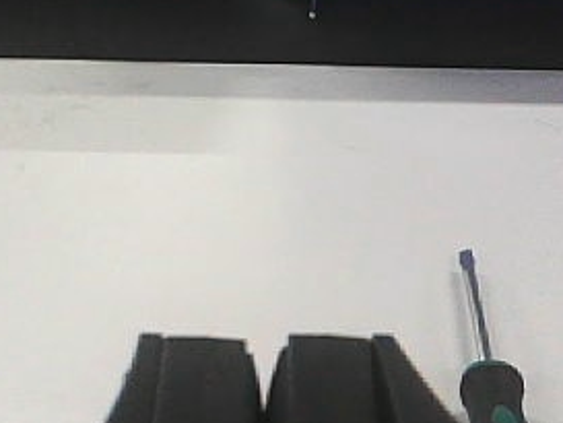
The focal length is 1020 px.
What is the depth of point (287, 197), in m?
0.58
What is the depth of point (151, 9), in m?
0.79
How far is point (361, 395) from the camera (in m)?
0.10
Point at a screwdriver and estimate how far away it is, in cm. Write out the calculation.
Pixel: (489, 384)
Opposite edges: (462, 402), (523, 383)
Size in pixels = √((523 - 462)² + (402 - 383)²) = 64 px
Physical size ≈ 2.6 cm
Depth = focal length · physical size / size in pixels = 1020 · 2.6 / 64 = 41.4 cm
